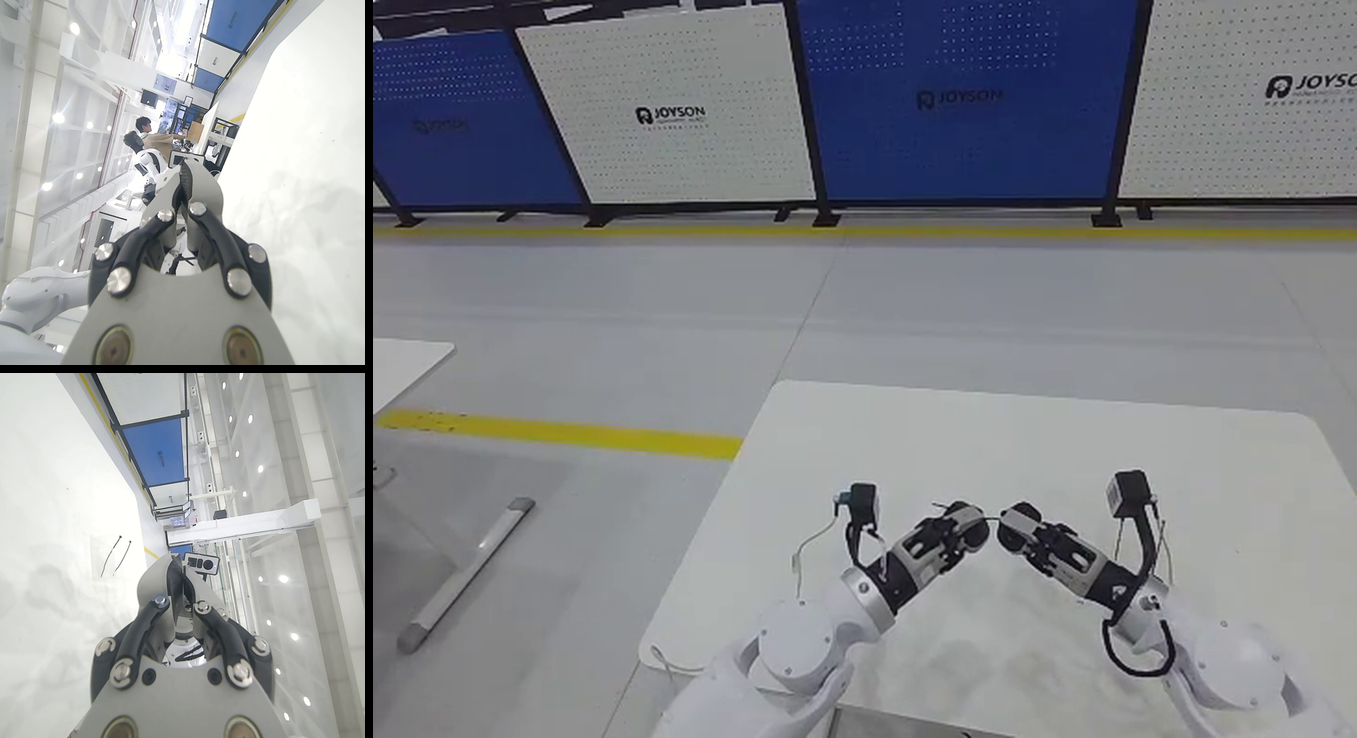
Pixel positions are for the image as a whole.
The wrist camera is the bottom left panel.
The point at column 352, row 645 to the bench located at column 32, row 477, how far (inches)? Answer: 139.6 in
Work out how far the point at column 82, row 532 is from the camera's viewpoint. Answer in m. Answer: 0.285 m
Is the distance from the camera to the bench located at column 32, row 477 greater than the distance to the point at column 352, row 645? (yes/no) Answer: no
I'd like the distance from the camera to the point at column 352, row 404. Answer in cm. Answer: 223.6 cm
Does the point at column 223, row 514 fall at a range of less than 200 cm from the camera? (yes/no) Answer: no
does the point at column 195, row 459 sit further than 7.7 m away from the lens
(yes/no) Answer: no
